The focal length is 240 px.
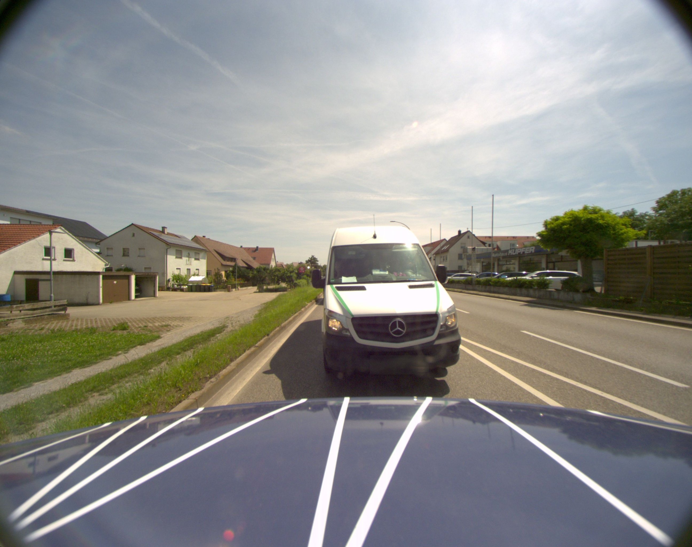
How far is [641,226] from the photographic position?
130 feet

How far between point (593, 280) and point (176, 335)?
17.4 metres

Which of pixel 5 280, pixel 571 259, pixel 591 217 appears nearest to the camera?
pixel 591 217

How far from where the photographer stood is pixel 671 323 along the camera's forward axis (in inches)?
266

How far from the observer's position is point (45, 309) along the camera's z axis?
11249 mm

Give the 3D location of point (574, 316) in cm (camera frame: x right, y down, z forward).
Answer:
(809, 142, 866)

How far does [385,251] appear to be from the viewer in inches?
173

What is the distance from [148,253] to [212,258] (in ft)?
53.5

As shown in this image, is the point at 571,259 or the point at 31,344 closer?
the point at 31,344

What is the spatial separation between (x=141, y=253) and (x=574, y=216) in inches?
1775

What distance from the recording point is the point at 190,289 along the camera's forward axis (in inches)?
1315

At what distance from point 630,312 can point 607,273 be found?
5.53 feet

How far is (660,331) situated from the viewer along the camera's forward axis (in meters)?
6.24

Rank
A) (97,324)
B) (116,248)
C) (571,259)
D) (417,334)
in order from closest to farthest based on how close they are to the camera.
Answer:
(417,334), (97,324), (571,259), (116,248)

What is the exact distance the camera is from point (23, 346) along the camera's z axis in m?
6.88

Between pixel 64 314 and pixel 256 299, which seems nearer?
pixel 64 314

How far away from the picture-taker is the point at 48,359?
19.4 ft

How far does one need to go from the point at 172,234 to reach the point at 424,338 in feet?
161

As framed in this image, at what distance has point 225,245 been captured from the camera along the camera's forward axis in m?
61.0

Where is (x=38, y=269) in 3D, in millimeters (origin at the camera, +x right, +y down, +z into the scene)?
(-24735, -560, 19487)

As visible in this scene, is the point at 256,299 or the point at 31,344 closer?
the point at 31,344

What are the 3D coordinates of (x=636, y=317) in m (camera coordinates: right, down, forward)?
(9.12, 1.30, 7.67)

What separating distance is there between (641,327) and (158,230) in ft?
164
